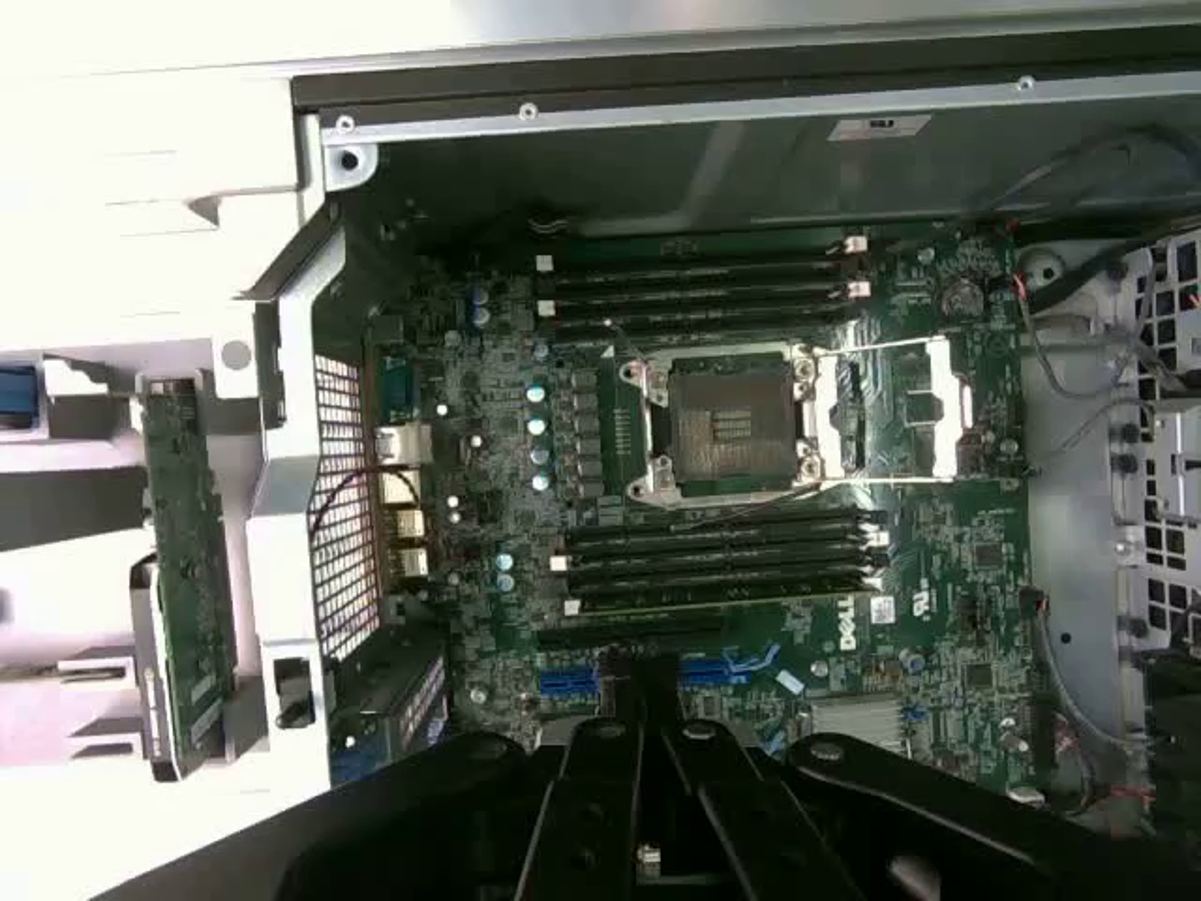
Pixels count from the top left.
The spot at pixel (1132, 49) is 164 millimeters above the work surface.
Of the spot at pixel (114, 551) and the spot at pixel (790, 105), the spot at pixel (114, 551) is lower.
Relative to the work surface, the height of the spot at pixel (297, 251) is 157 millimeters.
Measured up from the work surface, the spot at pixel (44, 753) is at 0 millimeters.
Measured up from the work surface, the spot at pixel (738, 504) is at 16 millimeters.
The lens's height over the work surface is 364 millimeters.
